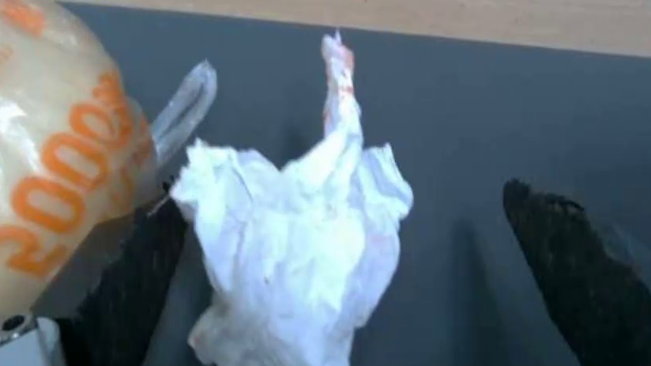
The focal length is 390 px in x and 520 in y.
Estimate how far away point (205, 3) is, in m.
0.217
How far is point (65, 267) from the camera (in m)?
0.082
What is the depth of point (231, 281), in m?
0.091
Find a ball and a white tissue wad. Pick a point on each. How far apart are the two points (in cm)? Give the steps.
Ball: at (26, 169), depth: about 9.2 cm
White tissue wad: at (295, 266), depth: about 9.4 cm
Offset across the image: about 6.8 cm
Depth offset = 9.4 - 9.2 = 0.2 cm
Distance = sqrt(offset across the image^2 + depth offset^2) = sqrt(6.8^2 + 0.2^2) = 6.8 cm
